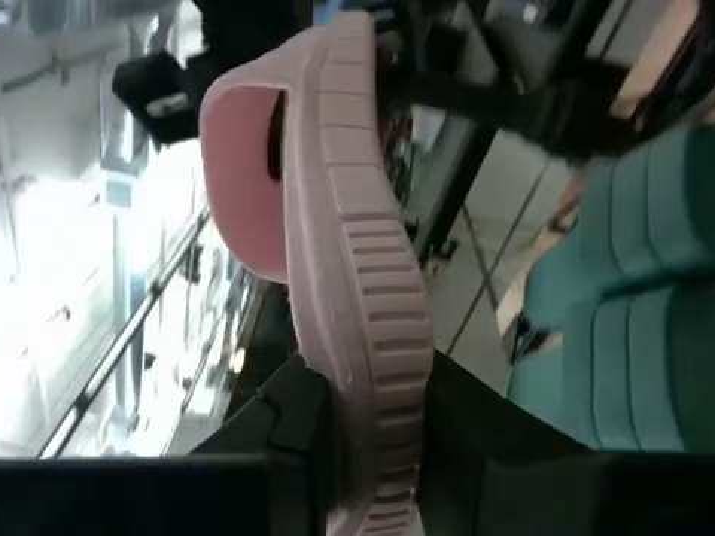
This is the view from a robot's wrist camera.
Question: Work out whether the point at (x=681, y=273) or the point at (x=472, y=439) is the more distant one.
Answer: point at (x=681, y=273)

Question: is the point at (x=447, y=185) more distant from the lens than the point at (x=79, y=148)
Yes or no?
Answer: No

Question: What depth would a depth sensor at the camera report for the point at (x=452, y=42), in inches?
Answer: 44.8

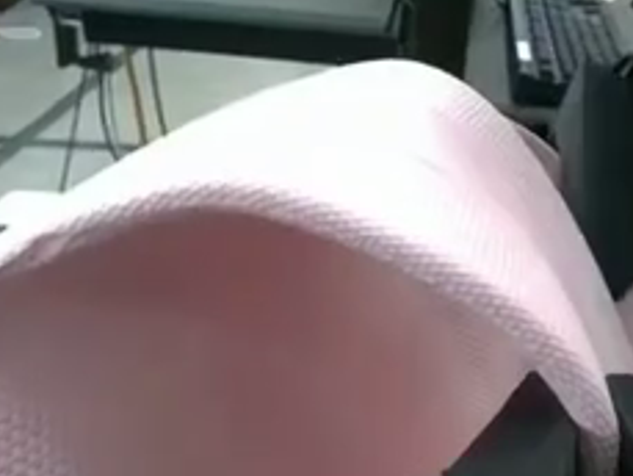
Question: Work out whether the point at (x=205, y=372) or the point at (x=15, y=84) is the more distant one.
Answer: point at (x=15, y=84)

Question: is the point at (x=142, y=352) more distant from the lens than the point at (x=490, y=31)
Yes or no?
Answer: No

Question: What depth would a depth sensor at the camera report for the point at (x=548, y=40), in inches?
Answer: 41.3

